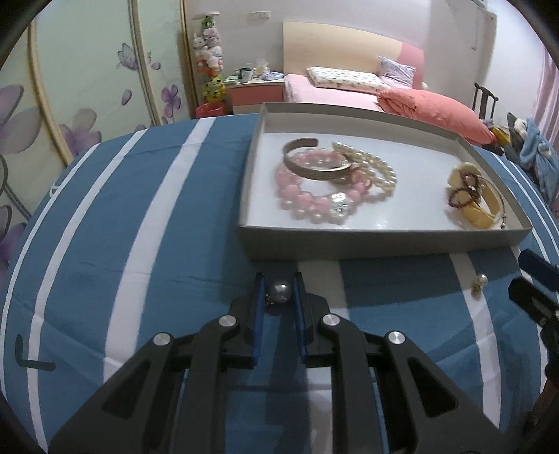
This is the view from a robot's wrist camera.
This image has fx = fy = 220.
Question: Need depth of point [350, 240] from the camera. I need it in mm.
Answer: 117

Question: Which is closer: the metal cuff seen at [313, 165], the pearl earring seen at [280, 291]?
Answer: pearl earring

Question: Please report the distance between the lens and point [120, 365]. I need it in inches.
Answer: 3.4

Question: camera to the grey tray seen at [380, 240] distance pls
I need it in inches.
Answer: 4.6

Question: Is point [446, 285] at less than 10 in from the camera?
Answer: Yes.

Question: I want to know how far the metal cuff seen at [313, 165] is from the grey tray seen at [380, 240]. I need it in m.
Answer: 0.097

